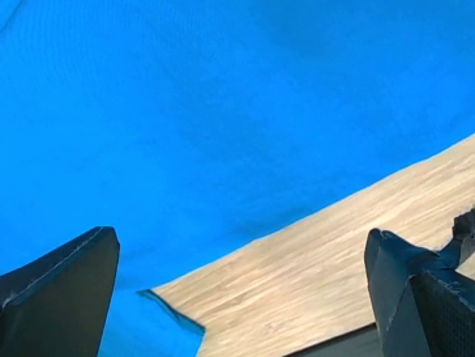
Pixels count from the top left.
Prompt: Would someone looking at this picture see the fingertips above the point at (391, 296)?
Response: Yes.

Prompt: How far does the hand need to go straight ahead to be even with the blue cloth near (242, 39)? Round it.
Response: About 0.14m.

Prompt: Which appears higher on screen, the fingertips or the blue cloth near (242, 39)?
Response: The blue cloth near (242, 39).

